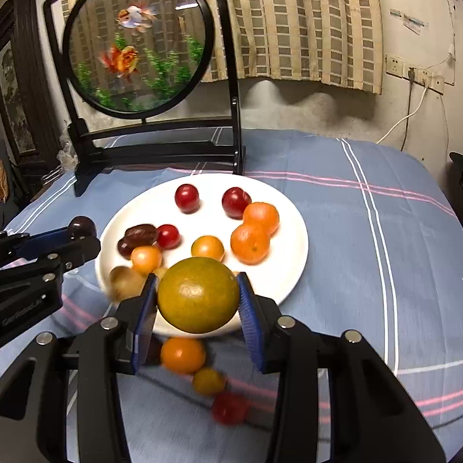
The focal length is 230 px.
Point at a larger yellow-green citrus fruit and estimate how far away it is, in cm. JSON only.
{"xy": [198, 295], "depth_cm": 9.6}
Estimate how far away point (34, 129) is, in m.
1.136
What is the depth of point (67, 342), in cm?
6.6
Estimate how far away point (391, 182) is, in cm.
29.9
